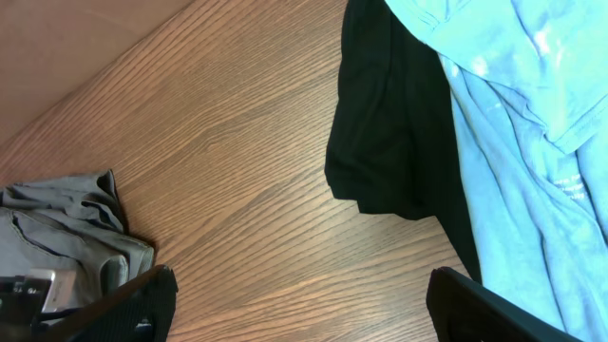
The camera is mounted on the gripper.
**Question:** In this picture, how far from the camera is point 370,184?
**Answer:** 0.325 m

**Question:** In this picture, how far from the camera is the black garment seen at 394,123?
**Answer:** 0.316 m

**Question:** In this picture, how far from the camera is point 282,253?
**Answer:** 0.376 m

